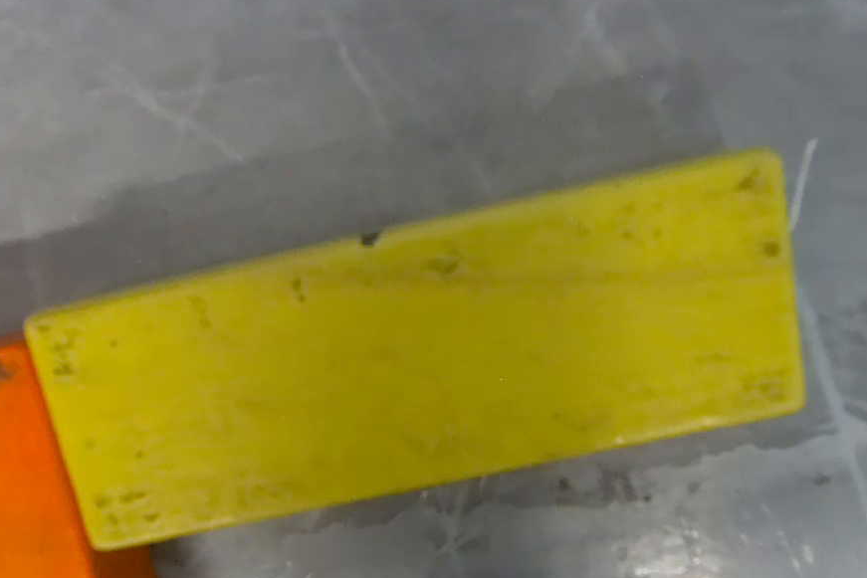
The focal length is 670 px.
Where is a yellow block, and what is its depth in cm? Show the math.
Location: (574, 321)
Edges: (56, 430), (792, 276)
Span in pixels = sqrt((792 - 56)^2 + (430 - 276)^2) = 752 px
Real span ≈ 8.9 cm
Distance from the camera = focal length * real span / span in pixels = 670 * 8.9 / 752 = 7.9 cm
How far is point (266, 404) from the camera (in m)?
0.08
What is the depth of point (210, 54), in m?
0.09
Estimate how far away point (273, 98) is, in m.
0.09
